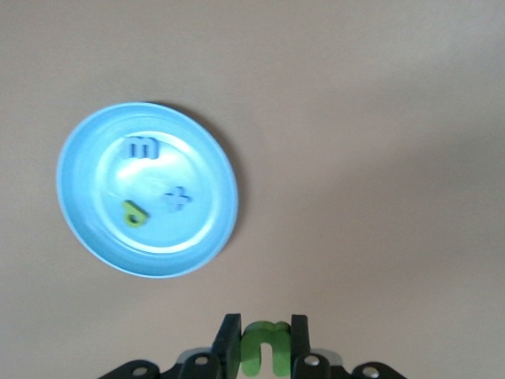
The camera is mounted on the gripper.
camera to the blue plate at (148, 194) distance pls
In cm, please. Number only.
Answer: 40.2
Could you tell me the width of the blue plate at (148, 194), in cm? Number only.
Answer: 20.0
